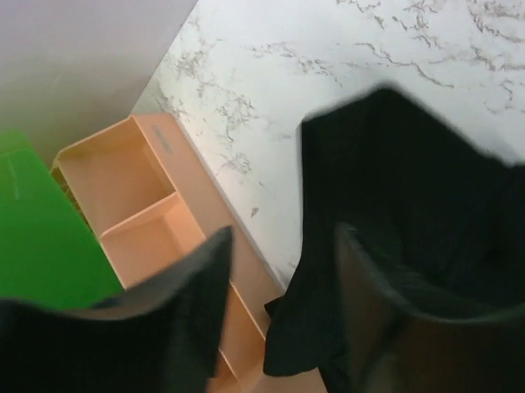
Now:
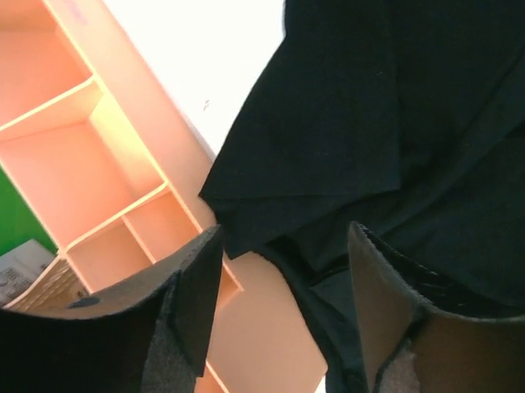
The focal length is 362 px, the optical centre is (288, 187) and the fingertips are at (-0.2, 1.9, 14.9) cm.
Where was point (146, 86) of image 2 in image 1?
[210, 196]
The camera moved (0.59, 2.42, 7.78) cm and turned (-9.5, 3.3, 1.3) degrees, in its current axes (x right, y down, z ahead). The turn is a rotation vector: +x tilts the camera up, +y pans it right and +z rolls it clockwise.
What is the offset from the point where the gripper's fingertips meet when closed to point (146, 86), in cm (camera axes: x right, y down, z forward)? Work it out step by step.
Match in image 1: (210, 196)
Lens distortion: small
Without the rotation = (210, 196) rotated by (9.5, -3.3, -1.3) degrees = (187, 137)
Parallax in y = 137 - 86 = 51 px
Pixels from centre = 137 - 187 = -50 px
Depth = (focal length * move down - pixels from centre * move ahead) / parallax = (362 * 2.42 - (-50) * 7.78) / 51 = (876.04 - (-389)) / 51 = 1265.04 / 51 = 24.8 cm
Right of the camera = (x - centre x) * depth / focal length = (146 - 288) * 24.8 / 362 = -9.7 cm
Down from the camera = (y - centre y) * depth / focal length = (86 - 187) * 24.8 / 362 = -6.9 cm
From the fingertips = (right, down, depth) - fingertips = (-9.7, -6.9, 24.8) - (-0.2, 1.9, 14.9) = (-9.5, -8.8, 9.9) cm
Between the fingers? no
